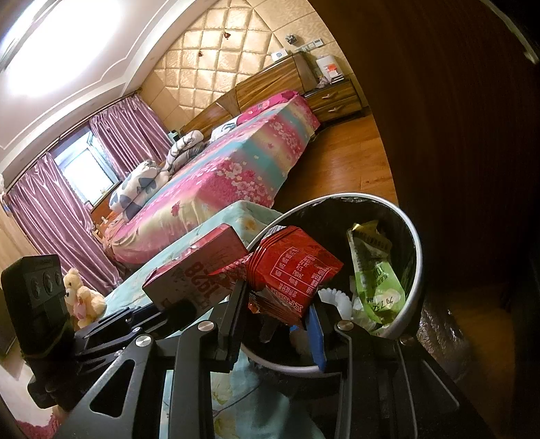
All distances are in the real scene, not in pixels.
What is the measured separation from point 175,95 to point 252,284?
3.29 meters

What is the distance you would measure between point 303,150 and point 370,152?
471 millimetres

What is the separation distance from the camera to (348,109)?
1717mm

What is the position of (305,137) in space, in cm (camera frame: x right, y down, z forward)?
(27.0, -63.1, 155.0)

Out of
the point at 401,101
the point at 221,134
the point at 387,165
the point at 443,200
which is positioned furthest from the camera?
the point at 221,134

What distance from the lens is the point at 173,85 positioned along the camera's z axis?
2384 mm

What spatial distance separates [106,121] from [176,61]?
127.9 centimetres

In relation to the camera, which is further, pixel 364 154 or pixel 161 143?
pixel 161 143

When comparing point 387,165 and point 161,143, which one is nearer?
point 387,165

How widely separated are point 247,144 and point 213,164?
0.703 feet

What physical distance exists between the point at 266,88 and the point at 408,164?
2181 millimetres

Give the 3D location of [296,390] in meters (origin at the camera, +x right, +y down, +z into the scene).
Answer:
(0.021, 0.137, 0.131)

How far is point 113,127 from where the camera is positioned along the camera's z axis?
2.22 meters

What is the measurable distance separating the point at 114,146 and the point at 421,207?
3.22 metres

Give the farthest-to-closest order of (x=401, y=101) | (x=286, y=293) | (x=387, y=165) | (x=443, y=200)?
(x=387, y=165), (x=443, y=200), (x=401, y=101), (x=286, y=293)

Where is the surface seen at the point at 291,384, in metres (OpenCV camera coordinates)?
(0.018, 0.135, 0.137)

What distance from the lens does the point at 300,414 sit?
112 millimetres

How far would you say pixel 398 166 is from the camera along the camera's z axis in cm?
29.4

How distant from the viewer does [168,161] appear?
6.429 feet

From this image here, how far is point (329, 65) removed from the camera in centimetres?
160.2

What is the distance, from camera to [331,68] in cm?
160.7

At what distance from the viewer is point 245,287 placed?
107mm

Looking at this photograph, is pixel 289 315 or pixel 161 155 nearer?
pixel 289 315
